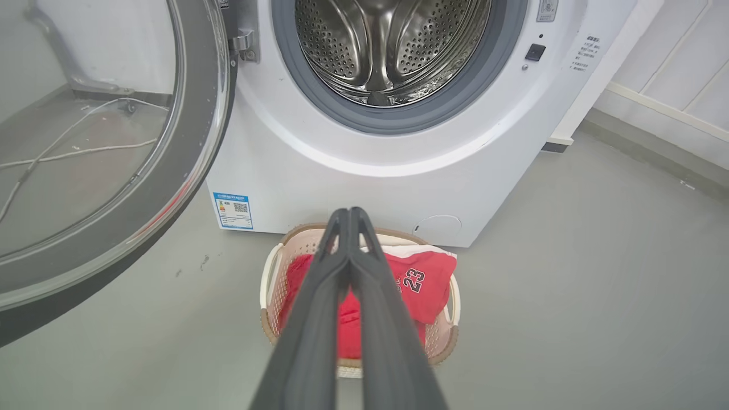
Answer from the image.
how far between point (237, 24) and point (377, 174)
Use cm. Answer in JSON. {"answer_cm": 31.7}
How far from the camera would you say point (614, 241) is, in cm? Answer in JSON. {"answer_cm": 86.3}
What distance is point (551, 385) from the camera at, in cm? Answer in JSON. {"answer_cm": 52.6}
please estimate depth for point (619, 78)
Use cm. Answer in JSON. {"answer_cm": 144.3}
